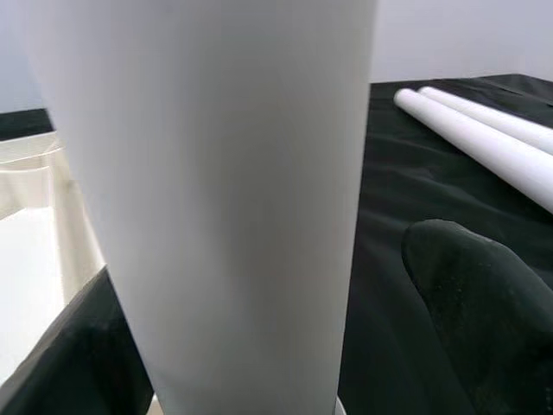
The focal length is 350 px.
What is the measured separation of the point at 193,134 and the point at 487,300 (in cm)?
6.1

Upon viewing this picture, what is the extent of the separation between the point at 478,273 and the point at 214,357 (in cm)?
5.3

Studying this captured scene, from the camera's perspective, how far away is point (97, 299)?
2.47 inches

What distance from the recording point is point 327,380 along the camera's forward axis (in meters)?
0.077

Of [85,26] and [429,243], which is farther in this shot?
[429,243]

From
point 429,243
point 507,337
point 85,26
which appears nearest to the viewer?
point 85,26

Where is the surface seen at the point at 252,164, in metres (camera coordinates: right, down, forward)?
(-0.003, -0.006, 0.051)

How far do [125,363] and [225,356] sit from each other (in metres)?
0.019

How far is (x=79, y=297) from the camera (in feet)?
0.210

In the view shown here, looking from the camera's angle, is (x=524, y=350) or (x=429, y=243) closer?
(x=524, y=350)

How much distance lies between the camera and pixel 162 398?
6.6 cm

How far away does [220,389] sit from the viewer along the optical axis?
6.3cm

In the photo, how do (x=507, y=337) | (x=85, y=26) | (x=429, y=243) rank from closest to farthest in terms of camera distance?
(x=85, y=26) < (x=507, y=337) < (x=429, y=243)

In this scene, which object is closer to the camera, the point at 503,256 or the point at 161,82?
the point at 161,82

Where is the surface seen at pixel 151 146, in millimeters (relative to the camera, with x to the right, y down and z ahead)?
(-17, -8, 48)

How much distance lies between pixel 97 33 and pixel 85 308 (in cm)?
4.6

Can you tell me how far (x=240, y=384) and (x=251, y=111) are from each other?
0.158 feet

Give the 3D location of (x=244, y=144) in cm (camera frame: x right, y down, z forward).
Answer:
(-0.5, -0.8, 4.9)

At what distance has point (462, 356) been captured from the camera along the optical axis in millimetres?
72

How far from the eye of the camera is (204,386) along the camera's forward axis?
6.3 centimetres

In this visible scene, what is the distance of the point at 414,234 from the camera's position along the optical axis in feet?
0.302

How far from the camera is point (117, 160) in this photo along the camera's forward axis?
0.050 meters
